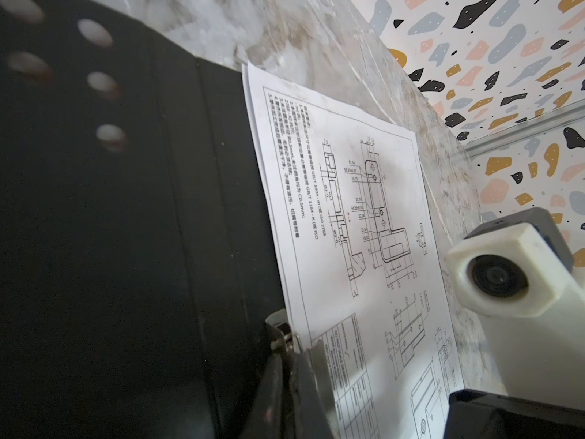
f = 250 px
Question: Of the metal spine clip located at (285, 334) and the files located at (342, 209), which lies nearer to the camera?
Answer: the metal spine clip

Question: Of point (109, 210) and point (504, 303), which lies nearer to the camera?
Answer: point (109, 210)

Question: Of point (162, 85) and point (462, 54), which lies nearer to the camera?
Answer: point (162, 85)

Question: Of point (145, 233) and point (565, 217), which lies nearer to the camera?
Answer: point (145, 233)

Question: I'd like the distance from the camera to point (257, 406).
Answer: 6.5 cm

